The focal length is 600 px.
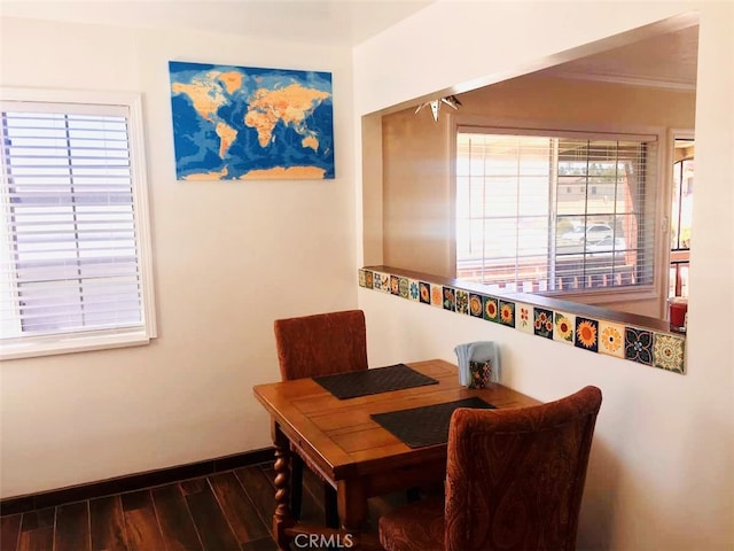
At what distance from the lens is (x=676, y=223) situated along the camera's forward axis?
5.24m

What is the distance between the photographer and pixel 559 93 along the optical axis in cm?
405

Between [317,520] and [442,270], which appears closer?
[317,520]

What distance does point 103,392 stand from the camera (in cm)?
304

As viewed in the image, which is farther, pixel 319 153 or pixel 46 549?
pixel 319 153

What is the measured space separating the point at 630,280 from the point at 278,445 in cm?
320

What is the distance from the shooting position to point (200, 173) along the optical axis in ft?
10.2

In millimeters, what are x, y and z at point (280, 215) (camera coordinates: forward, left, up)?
(3326, 477, 332)

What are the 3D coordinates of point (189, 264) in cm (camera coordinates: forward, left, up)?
(315, 92, 6)

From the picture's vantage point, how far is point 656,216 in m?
4.54

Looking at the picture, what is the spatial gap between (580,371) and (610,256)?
2.73m

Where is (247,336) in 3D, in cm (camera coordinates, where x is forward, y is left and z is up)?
(332, 66, -34)

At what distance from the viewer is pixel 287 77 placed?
3240 millimetres

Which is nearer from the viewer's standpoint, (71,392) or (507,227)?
(71,392)

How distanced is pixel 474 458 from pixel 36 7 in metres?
2.59

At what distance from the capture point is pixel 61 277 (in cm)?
290

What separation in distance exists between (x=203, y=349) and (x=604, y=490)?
82.4 inches

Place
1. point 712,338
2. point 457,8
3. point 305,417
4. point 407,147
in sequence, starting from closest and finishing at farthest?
point 712,338 < point 305,417 < point 457,8 < point 407,147

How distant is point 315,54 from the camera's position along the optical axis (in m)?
3.31

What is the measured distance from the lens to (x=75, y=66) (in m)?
2.83

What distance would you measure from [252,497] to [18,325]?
140 centimetres

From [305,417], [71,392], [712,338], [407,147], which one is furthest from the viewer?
[407,147]

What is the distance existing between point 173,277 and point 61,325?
1.87ft
